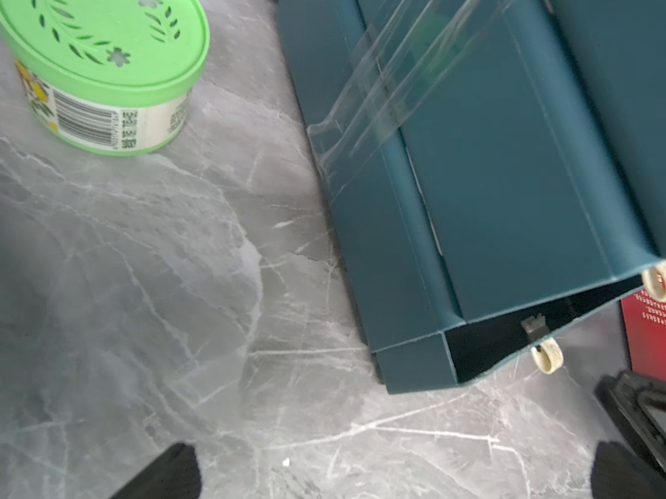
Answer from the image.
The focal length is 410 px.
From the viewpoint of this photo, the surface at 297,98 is 26 centimeters away.
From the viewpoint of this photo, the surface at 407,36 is 16 centimeters away.
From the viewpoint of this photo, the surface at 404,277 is 18 centimeters away.
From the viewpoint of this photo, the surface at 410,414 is 22 centimeters away.
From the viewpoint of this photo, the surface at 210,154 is 22 centimeters away.
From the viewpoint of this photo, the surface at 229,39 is 25 centimeters away.
